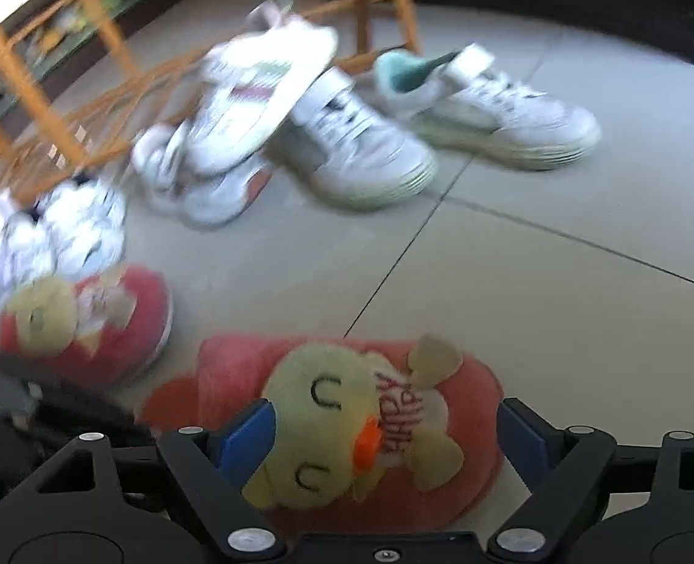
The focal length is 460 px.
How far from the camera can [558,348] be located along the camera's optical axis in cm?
22.7

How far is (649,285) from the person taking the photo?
0.229 metres

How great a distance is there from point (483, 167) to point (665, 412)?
21.5 centimetres

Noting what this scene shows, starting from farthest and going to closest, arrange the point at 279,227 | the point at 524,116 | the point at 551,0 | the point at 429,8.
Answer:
the point at 429,8
the point at 551,0
the point at 279,227
the point at 524,116

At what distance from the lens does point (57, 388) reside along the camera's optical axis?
171 mm

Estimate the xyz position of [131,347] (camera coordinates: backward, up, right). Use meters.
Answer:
(-0.286, -0.043, -0.146)

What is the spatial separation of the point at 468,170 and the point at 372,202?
7.6 cm

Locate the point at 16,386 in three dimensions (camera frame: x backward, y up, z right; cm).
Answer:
(-15.1, -4.1, -13.8)

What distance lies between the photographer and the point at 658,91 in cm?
33.3

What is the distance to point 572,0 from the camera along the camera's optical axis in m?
0.405

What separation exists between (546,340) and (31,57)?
158.7cm

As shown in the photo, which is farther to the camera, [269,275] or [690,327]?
[269,275]

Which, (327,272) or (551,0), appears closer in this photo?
(327,272)

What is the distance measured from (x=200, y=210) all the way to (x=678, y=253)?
0.361 metres

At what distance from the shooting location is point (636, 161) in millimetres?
289

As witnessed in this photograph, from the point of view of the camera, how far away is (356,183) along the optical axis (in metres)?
0.325

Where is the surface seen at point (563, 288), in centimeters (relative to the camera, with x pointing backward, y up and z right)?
(-24.7, -0.3, 12.5)

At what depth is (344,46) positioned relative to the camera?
52.4 cm

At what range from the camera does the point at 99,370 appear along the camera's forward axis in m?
0.281

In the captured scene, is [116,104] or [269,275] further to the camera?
[116,104]

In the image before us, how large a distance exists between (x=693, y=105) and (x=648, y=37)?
122mm

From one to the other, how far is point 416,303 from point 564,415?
0.357ft

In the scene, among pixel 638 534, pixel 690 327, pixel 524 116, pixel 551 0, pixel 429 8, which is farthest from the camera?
pixel 429 8
